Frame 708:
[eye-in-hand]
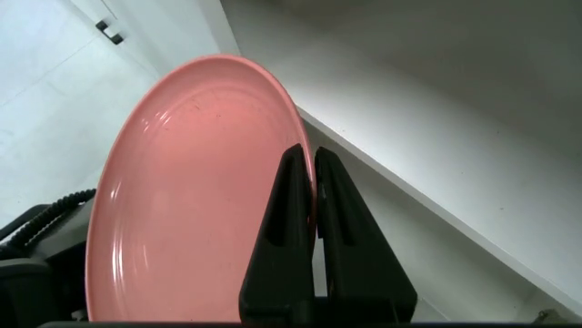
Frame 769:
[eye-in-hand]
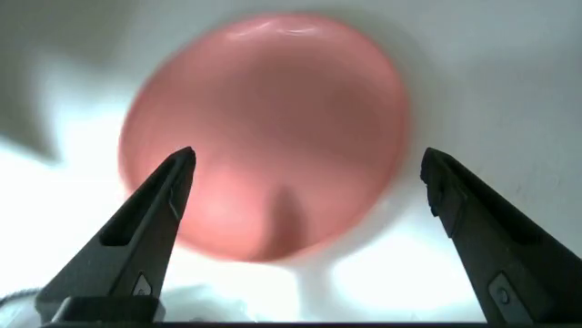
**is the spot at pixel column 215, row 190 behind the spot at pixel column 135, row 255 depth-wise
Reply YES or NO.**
YES

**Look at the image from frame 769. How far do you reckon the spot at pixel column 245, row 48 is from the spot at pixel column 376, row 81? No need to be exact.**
4 inches

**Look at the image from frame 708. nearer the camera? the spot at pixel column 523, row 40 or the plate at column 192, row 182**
the plate at column 192, row 182

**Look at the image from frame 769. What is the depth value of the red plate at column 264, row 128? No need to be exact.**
7 inches

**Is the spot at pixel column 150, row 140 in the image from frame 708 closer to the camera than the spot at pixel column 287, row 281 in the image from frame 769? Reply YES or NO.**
NO

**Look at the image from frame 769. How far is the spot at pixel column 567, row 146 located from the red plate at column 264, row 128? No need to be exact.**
6 inches

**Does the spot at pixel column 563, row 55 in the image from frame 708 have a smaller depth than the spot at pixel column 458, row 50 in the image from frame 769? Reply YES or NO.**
NO

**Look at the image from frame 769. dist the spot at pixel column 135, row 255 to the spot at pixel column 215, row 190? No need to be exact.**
4 inches

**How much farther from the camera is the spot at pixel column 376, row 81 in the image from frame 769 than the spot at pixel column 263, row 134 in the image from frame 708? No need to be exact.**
1 inch

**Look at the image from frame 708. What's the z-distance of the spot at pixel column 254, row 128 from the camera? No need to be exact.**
6 inches

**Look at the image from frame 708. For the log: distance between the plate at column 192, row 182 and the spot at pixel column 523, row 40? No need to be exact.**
11 inches

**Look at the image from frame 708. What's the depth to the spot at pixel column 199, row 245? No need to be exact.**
6 inches

